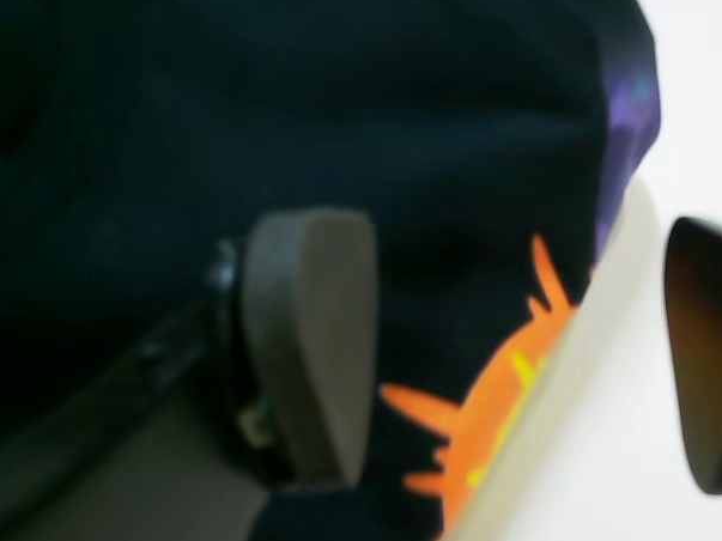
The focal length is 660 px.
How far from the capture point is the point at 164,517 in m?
0.076

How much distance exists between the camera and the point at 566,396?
0.195m

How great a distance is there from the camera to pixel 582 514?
7.24 inches

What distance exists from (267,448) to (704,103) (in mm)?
209

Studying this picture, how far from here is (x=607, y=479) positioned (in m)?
0.186

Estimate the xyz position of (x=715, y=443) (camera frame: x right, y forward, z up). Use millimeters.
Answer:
(48, 80, -23)

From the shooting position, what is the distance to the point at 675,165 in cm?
21.7

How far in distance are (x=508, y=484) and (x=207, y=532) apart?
0.126 m

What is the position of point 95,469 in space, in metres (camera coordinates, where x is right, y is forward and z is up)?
(-0.024, 0.068, -0.019)

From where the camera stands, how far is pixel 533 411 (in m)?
0.194

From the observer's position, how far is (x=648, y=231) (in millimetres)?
210

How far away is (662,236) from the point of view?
209 millimetres

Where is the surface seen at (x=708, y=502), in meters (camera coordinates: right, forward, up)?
(0.106, 0.181, -0.072)

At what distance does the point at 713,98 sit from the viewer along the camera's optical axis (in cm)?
22.4

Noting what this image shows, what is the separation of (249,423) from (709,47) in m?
0.229
